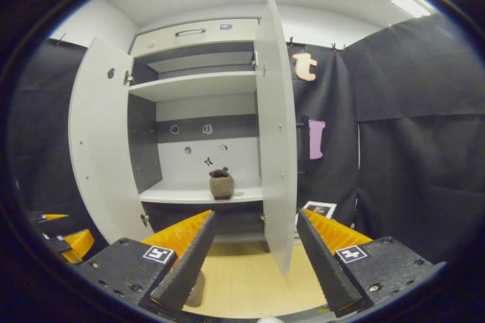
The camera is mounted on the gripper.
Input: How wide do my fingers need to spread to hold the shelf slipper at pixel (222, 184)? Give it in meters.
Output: 0.083 m
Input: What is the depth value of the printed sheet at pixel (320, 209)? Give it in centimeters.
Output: 76.6 cm
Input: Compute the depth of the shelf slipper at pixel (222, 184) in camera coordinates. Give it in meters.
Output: 0.506 m
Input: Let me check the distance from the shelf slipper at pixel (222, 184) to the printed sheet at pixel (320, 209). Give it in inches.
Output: 22.5 in
